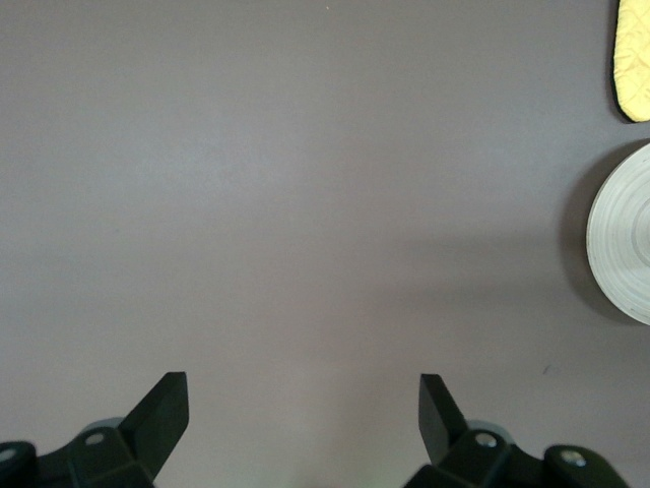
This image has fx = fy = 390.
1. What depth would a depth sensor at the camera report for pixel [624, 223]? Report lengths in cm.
~60.8cm
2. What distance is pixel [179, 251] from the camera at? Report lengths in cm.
~64.9cm
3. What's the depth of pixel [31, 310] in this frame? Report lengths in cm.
~66.9cm
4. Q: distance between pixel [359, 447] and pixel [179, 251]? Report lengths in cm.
~45.9cm
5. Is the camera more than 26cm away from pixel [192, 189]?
yes
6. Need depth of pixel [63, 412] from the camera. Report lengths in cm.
~69.2cm
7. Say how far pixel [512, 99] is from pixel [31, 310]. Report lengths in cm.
~86.4cm
